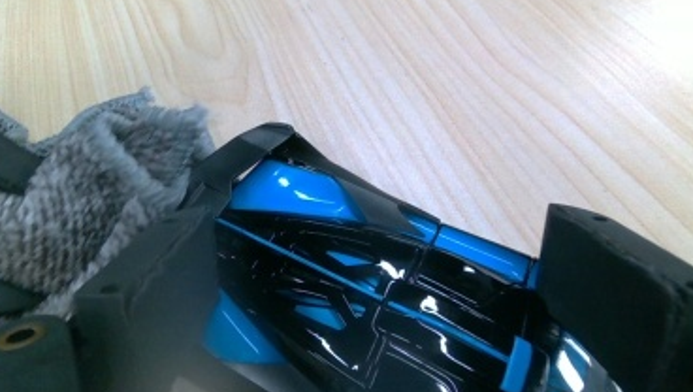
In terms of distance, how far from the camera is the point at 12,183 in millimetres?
97

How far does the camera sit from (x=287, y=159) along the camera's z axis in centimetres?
11.3

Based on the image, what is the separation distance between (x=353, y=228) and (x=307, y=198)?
0.050 feet

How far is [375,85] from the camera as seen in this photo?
0.170 meters

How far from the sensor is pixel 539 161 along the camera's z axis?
0.490 ft

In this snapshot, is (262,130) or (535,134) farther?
(535,134)

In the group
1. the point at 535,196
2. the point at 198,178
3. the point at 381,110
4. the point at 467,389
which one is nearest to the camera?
the point at 467,389

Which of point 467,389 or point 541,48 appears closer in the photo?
point 467,389

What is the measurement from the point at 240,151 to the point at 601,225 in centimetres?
8.6

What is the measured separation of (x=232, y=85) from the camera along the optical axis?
0.563 ft

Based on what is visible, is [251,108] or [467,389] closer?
[467,389]

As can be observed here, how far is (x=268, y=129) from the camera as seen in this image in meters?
0.114

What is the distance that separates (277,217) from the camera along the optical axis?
0.107 metres

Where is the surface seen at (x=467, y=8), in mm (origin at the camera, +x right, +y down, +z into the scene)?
(57, -88, 195)

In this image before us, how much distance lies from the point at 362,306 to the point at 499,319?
1.17 inches

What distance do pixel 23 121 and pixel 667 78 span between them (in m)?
0.264

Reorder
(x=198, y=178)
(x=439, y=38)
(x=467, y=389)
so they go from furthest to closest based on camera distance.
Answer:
(x=439, y=38) → (x=198, y=178) → (x=467, y=389)

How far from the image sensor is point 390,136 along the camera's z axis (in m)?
0.156

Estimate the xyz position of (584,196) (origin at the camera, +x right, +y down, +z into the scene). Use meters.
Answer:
(0.082, 0.000, 0.142)

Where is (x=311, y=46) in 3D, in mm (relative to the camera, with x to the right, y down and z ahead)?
(-16, -66, 183)

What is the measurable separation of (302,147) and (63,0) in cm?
18.0

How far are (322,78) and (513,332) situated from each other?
125 mm

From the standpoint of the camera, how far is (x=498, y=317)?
0.289 ft
